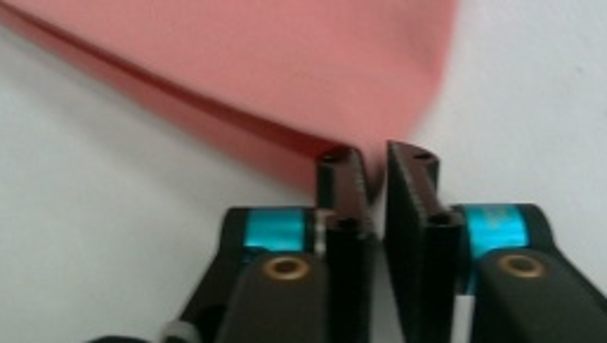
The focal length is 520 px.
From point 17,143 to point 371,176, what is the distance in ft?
0.28

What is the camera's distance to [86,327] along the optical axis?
0.10 metres

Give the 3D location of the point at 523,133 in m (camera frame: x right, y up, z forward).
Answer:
(0.053, 0.009, 0.123)

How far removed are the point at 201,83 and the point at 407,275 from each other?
70 mm

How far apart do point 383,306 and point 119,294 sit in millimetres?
54

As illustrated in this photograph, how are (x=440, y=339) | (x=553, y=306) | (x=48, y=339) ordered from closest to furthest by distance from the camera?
(x=553, y=306) < (x=440, y=339) < (x=48, y=339)

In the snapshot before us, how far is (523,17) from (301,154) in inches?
3.14

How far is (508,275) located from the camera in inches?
2.62

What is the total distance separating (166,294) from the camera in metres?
0.11

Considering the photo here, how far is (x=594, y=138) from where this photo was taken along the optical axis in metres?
0.12

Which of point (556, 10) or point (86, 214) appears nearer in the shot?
point (86, 214)

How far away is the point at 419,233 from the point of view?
7.7cm

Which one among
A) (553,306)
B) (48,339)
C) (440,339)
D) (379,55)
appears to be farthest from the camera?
(379,55)

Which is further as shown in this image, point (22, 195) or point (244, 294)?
point (22, 195)

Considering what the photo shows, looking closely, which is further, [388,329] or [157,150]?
[157,150]

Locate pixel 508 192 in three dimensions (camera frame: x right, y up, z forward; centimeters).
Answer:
(4.7, -0.5, 11.6)

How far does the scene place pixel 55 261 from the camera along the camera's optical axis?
0.360 feet

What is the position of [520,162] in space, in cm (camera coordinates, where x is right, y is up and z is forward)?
(5.1, 0.2, 11.9)

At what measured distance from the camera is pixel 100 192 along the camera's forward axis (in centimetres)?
11.7

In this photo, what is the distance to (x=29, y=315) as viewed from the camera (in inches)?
4.11

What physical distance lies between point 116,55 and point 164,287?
0.06 metres

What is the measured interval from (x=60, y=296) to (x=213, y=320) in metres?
0.05

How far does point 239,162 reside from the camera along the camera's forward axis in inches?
4.61
